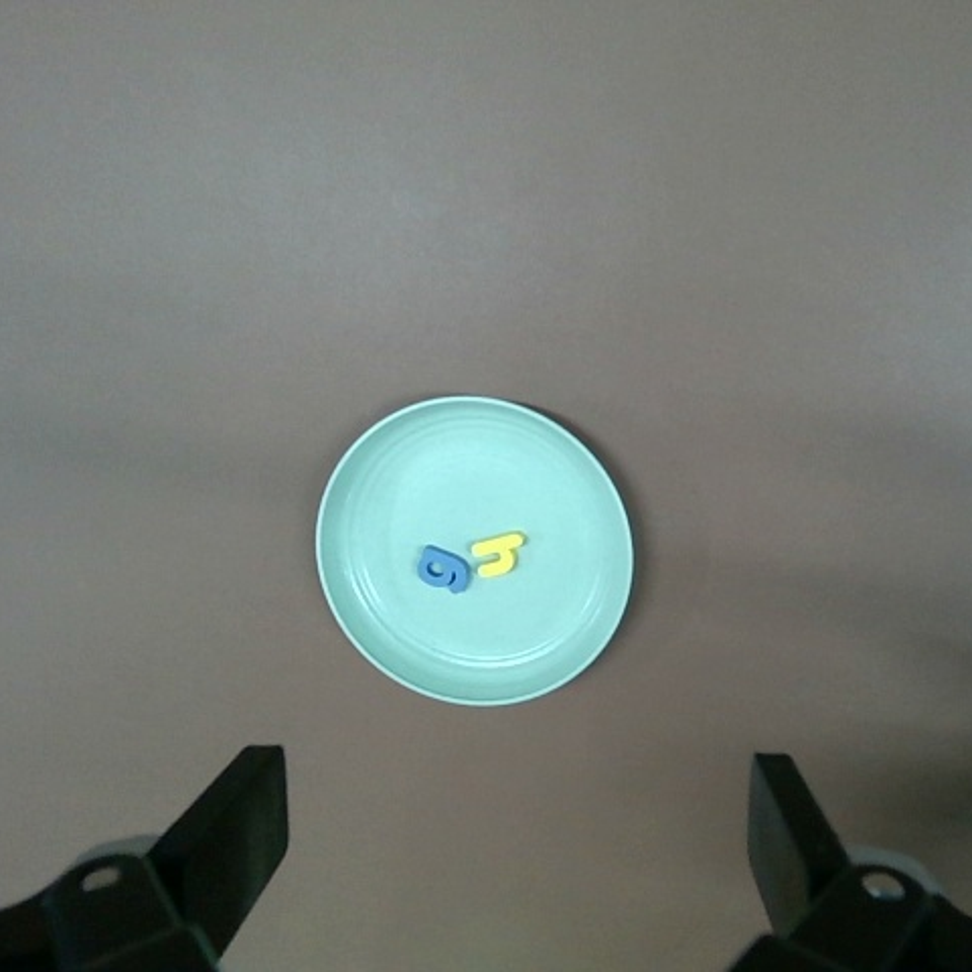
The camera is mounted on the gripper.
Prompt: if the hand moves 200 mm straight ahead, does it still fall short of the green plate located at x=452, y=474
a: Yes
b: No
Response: a: Yes

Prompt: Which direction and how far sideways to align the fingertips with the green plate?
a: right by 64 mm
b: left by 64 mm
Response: b: left by 64 mm

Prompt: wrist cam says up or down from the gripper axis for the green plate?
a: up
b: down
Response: a: up

